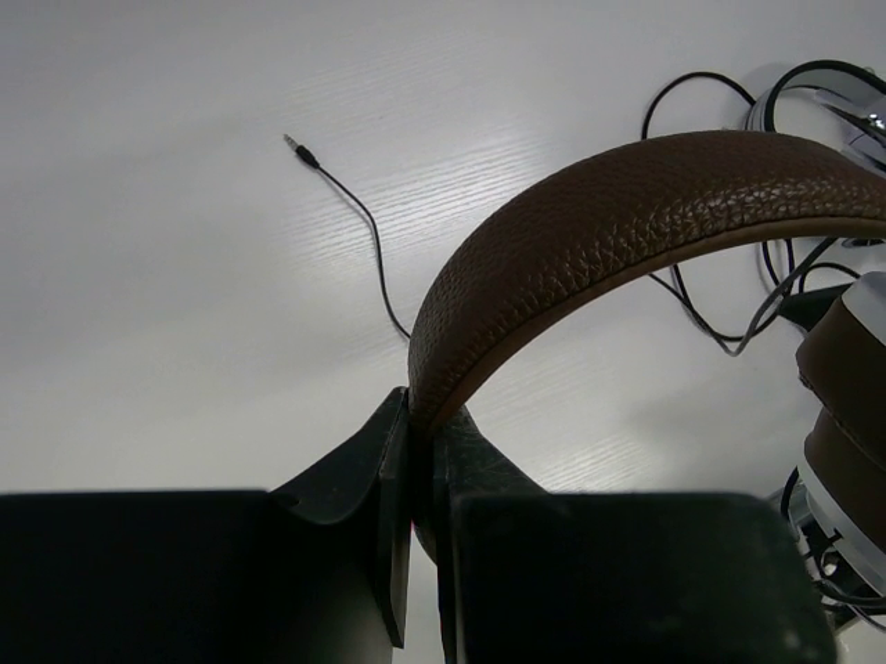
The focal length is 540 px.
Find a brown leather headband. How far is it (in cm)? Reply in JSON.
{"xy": [638, 208], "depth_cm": 9.0}
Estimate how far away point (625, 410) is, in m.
0.467
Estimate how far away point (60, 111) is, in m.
0.376
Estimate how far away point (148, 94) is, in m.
0.391
